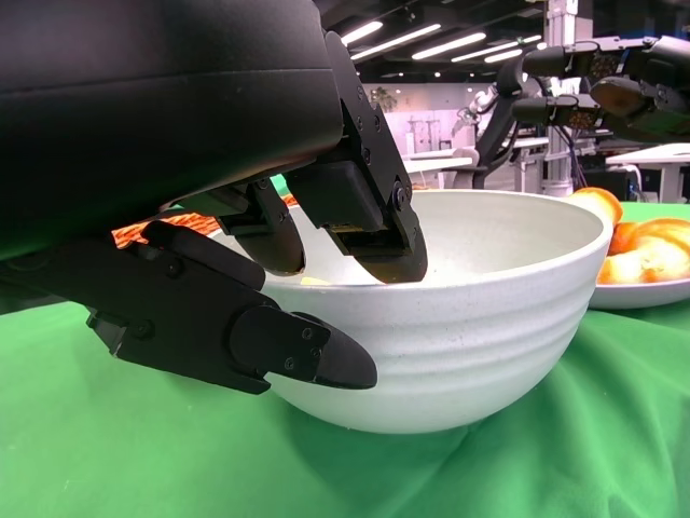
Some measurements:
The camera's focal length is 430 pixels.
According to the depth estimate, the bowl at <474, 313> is 127 mm from the camera.
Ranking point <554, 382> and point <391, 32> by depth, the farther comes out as point <391, 32>.
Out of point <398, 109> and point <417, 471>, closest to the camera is point <417, 471>.
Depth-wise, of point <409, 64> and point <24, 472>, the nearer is point <24, 472>.
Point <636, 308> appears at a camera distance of 294 mm.
